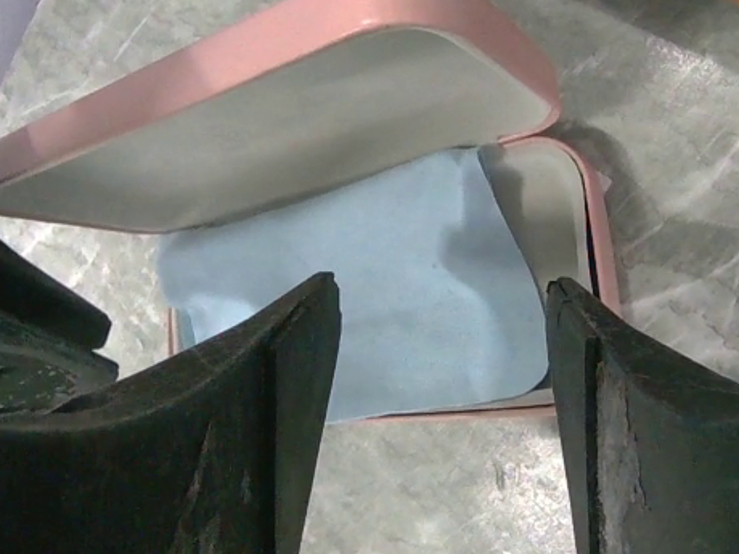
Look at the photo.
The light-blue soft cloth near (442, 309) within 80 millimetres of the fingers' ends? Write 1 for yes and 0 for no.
1
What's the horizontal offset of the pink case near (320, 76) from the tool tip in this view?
Left: 0.025 metres
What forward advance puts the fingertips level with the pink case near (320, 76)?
0.016 metres
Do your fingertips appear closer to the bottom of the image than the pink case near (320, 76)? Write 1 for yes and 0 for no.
1
